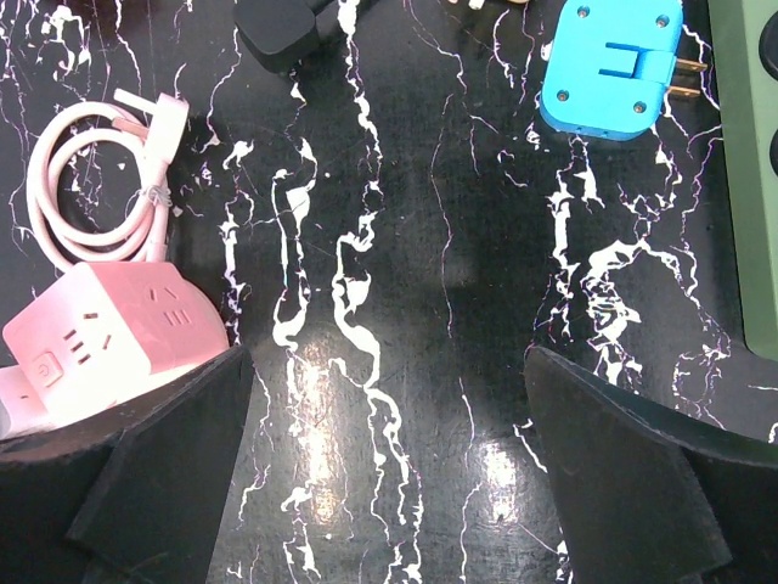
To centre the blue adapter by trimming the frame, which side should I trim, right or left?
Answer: left
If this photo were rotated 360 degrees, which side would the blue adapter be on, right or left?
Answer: right
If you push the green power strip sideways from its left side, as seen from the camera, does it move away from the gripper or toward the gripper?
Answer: away from the gripper
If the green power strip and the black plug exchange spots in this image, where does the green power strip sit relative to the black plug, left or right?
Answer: left
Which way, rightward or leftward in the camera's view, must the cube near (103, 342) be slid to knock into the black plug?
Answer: rightward
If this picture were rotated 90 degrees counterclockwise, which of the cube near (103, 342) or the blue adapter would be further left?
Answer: the blue adapter
